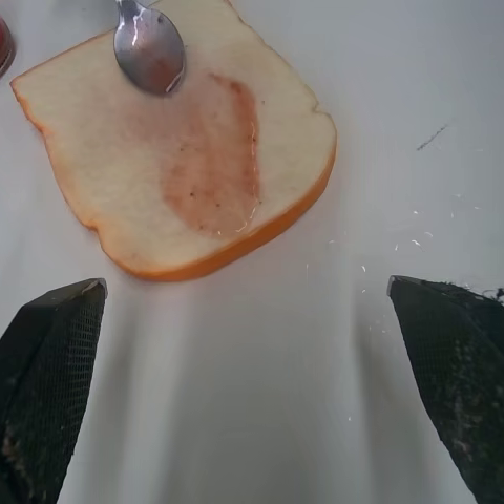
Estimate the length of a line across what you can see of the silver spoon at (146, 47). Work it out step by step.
Physical size ≈ 2.9 cm
Edge pixels: (114, 47), (184, 47)
Size in the image = 184 - 114 = 70 px
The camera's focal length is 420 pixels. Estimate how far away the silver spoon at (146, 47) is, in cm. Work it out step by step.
Distance from the camera = focal length · physical size / size in the image = 420 · 2.9 / 70 = 17.4 cm
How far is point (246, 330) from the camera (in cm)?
14.2
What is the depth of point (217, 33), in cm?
18.1
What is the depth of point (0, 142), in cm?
20.4
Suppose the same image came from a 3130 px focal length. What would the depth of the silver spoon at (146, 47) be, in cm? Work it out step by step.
Distance from the camera = focal length · physical size / size in the image = 3130 · 2.9 / 70 = 129.7 cm
